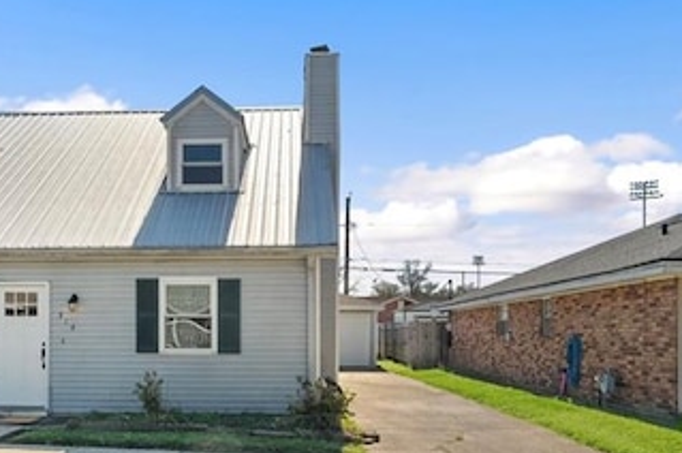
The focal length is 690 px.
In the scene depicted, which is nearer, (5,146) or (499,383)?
(5,146)

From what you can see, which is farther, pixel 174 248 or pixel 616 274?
pixel 616 274

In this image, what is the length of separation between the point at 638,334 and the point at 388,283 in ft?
169

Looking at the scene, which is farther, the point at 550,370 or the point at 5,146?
the point at 550,370

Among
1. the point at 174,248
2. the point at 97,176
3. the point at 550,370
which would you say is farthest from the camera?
the point at 550,370

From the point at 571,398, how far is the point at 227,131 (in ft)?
30.2

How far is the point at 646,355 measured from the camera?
13158mm

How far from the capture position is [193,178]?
12.8 meters

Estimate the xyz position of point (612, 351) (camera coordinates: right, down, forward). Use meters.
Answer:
(5.27, 2.52, 14.46)

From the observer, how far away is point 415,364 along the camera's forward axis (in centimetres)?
2813

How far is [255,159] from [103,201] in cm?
323

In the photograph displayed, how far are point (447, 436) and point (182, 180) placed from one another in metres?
6.48

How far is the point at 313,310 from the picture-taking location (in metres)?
11.0

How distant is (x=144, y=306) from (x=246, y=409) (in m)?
2.38

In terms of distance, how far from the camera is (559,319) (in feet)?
57.0

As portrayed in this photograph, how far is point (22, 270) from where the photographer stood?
10898 millimetres

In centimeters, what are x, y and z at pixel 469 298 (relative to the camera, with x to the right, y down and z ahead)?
(429, 252, 2461)

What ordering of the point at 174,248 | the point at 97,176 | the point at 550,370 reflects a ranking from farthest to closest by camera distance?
the point at 550,370 > the point at 97,176 > the point at 174,248

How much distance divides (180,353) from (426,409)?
5.36m

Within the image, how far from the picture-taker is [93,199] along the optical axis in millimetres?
12288

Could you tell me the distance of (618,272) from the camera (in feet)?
44.8

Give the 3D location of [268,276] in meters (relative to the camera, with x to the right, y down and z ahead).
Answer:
(-1.21, 0.82, 11.13)

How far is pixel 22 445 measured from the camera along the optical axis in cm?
816
